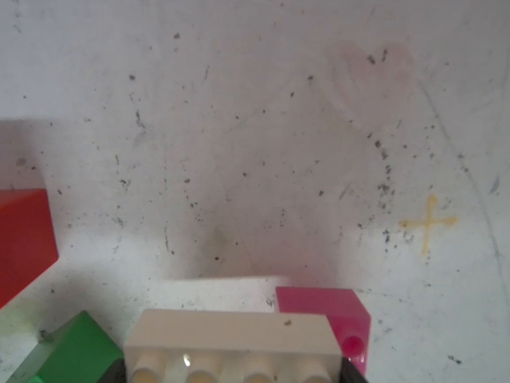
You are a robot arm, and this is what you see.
If a printer prints this photo starting from its top edge, which of the pink brick at <306, 303> or the dark green square brick at <67, 362> gets printed first?
Answer: the pink brick
For an observer opposite the camera and looking at it, does the pink brick at <306, 303> appear to the left of the dark green square brick at <67, 362>?
Answer: yes
If the pink brick at <306, 303> and the dark green square brick at <67, 362> were packed in a box in reverse order from how the photo shows them, which side would the pink brick at <306, 303> be on, left or right?
Answer: left
